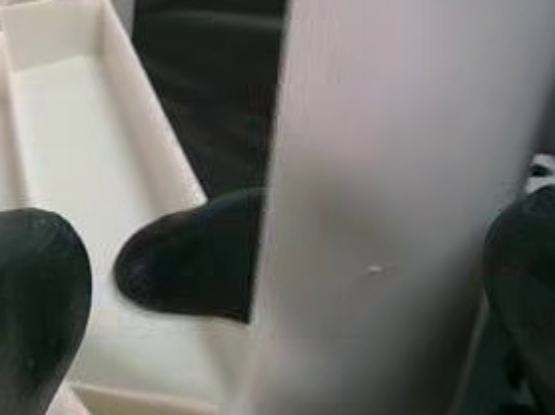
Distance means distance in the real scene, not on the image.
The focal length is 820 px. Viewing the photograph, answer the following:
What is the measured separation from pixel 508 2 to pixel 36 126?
231mm

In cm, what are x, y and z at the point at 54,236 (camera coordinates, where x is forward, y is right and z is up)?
(9.3, -2.6, -0.3)

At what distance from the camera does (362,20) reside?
0.096 m

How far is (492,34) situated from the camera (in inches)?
3.73

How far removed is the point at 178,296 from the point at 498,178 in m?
0.065

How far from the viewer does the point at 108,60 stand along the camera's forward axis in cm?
33.5

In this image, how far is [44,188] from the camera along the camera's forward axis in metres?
0.264

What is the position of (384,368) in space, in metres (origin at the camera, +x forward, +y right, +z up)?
(0.114, 0.014, -0.022)

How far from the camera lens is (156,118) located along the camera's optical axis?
0.890 feet

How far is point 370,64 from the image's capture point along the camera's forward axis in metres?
0.097

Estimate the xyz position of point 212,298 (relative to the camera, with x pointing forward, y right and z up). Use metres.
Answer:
(0.147, -0.012, -0.016)

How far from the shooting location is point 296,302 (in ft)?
0.375

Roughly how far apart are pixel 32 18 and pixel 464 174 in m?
0.270

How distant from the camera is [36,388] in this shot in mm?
83

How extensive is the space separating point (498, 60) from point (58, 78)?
0.853 ft

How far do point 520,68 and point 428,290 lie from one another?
31 millimetres

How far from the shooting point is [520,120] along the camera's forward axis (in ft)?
0.336
